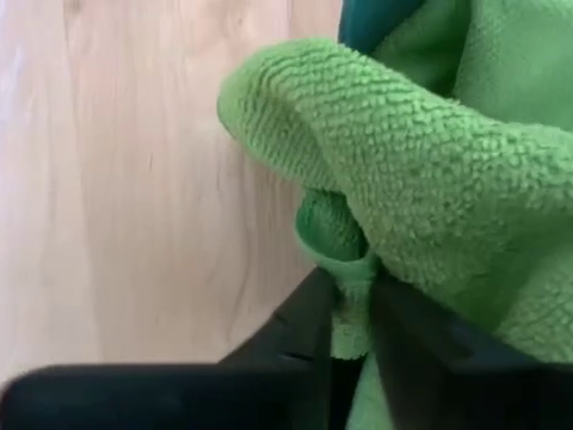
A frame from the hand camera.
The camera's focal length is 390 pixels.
From where the picture was taken, the spot at (96,28) is about 17 cm away.
Looking through the camera, the spot at (154,356) is about 17 cm away.
Checking the spot at (497,200) against the spot at (190,65), the one with less depth is the spot at (497,200).
From the look of it, the spot at (450,146) is 8 cm from the camera.
